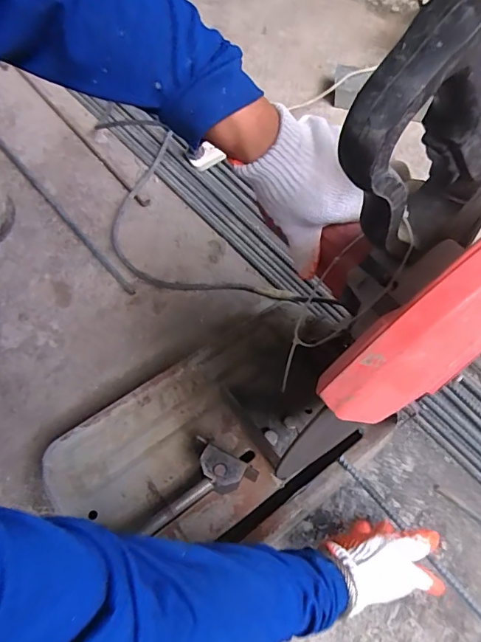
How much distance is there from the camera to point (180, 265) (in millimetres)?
817

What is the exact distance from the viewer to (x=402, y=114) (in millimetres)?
202

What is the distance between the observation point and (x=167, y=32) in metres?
0.30

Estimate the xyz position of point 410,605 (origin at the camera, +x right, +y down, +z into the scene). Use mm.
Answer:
(213, 356, 565)

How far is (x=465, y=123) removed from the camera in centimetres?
25.2

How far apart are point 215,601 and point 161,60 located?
38.4 cm

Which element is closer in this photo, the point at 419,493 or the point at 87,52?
the point at 87,52

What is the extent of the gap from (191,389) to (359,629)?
0.36 m

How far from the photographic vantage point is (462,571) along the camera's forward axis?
58.9cm

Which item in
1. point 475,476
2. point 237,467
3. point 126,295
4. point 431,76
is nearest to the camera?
point 431,76

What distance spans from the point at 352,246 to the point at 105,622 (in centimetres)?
32.3

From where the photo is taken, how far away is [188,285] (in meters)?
0.79

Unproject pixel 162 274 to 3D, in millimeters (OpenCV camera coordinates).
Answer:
(-139, -82, 805)

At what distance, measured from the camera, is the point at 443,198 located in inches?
13.54

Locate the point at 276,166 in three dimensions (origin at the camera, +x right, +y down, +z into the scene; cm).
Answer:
(2.7, -11.8, 34.4)

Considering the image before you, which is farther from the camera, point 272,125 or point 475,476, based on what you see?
point 475,476

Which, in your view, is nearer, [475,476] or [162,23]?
[162,23]

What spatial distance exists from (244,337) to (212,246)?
0.797 ft

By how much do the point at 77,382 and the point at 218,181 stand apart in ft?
1.59

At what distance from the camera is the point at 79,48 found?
11.92 inches

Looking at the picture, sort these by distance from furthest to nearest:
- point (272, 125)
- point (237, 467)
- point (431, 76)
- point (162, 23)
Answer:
1. point (237, 467)
2. point (272, 125)
3. point (162, 23)
4. point (431, 76)

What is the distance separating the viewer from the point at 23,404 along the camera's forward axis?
66.1cm

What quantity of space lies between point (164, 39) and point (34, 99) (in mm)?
890
